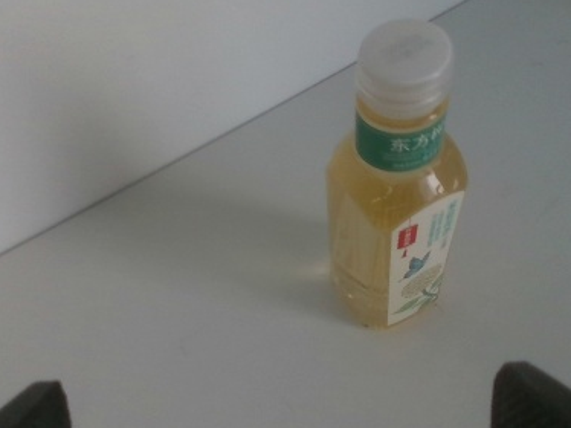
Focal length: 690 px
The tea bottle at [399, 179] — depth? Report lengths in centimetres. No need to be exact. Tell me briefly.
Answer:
The depth of the tea bottle at [399, 179] is 33 centimetres.
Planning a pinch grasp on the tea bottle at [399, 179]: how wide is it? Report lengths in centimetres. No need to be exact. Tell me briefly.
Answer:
To grasp the tea bottle at [399, 179], the gripper must open about 7 centimetres.
